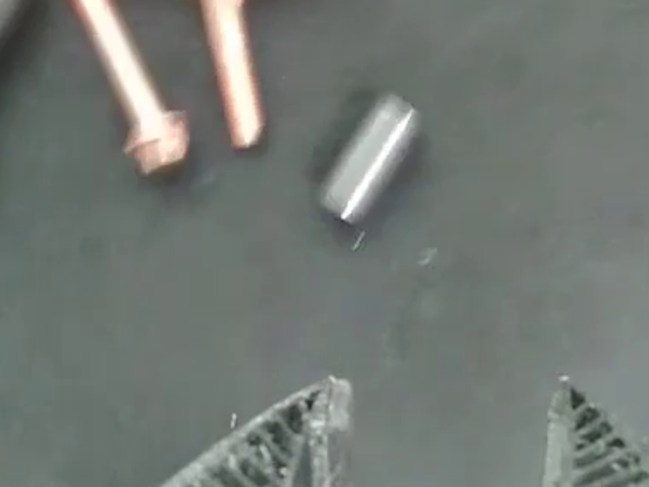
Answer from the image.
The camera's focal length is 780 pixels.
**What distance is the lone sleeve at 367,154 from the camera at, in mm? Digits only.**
232

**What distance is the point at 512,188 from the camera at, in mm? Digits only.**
242

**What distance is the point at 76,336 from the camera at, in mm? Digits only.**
261

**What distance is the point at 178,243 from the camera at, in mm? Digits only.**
255

